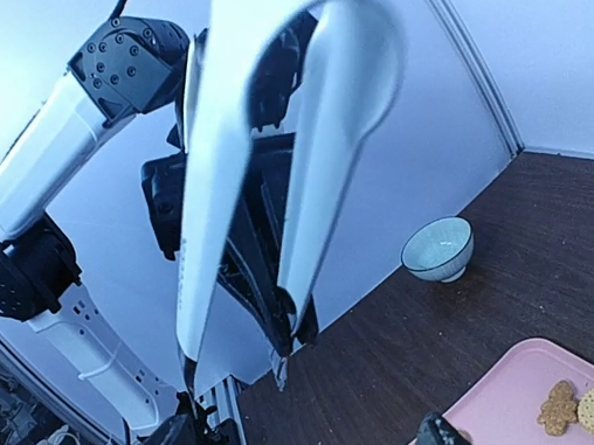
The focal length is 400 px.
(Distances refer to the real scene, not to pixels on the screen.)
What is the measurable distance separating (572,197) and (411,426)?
405mm

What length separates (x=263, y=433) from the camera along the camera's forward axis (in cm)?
51.6

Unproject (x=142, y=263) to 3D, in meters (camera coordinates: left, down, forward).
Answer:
(0.252, 0.066, 0.612)

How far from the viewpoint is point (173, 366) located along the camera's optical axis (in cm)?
66.3

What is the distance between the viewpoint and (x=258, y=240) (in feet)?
0.55

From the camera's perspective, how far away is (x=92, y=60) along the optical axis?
22.8 cm

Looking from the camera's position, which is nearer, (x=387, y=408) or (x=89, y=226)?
(x=387, y=408)

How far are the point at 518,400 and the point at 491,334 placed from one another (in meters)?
0.10

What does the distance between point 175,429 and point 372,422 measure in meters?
0.41

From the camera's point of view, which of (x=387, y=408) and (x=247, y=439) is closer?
(x=387, y=408)

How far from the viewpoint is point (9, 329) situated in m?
0.55

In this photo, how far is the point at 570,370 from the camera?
0.31 metres

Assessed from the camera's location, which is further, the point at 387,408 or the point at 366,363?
the point at 366,363

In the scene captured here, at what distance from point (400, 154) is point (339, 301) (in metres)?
0.29

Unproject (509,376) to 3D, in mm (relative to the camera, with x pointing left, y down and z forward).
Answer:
(-223, 162, 355)

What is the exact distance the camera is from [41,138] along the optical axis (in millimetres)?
257

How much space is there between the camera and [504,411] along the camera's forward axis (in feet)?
1.07

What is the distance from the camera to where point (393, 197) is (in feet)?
2.28

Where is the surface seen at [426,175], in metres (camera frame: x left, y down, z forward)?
(-0.237, -0.086, 0.701)

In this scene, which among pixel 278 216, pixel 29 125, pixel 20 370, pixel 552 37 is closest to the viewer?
pixel 278 216

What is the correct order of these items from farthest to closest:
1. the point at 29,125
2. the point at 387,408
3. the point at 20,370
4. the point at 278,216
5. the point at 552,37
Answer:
1. the point at 20,370
2. the point at 552,37
3. the point at 387,408
4. the point at 29,125
5. the point at 278,216

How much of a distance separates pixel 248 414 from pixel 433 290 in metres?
0.34

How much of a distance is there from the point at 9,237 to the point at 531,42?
74.6cm
